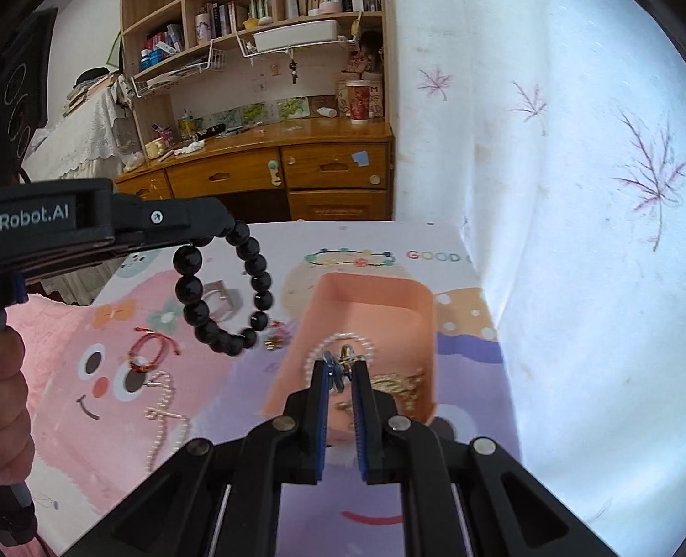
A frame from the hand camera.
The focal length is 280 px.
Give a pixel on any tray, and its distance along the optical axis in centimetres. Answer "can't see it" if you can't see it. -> (375, 296), 32.6 cm
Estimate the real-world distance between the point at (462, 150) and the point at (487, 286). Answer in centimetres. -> Approximately 25.3 cm.
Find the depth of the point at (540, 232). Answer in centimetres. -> The point at (540, 232) sits about 17.6 cm away.
